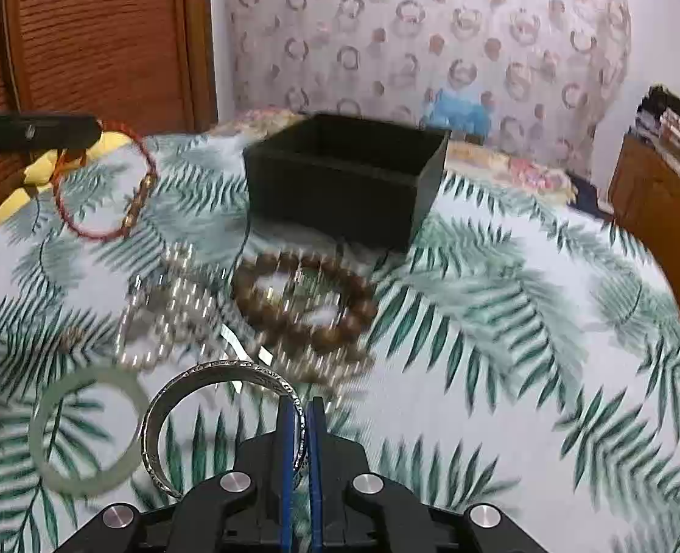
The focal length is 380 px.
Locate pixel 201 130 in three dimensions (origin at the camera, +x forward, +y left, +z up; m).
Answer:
(1.440, 0.569, 0.636)

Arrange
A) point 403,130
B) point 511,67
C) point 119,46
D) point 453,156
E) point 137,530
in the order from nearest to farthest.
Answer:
point 137,530
point 403,130
point 119,46
point 453,156
point 511,67

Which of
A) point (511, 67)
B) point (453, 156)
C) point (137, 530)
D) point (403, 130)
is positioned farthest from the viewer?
point (511, 67)

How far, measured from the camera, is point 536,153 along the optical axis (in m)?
1.82

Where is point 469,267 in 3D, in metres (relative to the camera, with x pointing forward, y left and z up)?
(0.253, -0.091, 0.008)

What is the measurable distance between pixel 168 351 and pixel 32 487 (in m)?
0.11

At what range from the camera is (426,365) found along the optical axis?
186mm

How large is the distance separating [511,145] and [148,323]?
2.13m

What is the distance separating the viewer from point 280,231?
277 mm

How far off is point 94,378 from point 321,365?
12.3 centimetres

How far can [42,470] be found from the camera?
118mm

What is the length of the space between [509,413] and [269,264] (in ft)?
0.54

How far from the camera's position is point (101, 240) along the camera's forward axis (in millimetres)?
266

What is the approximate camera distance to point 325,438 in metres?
0.09

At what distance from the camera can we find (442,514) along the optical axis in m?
0.07

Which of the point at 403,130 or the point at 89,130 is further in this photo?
the point at 403,130

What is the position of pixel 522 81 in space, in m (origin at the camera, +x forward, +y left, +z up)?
(1.663, -1.001, 1.071)

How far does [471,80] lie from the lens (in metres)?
1.78

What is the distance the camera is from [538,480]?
13.5 cm

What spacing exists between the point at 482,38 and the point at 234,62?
1501mm

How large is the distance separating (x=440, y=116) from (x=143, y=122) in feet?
4.92

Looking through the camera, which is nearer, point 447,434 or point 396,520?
point 396,520

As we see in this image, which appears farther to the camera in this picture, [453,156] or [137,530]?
[453,156]
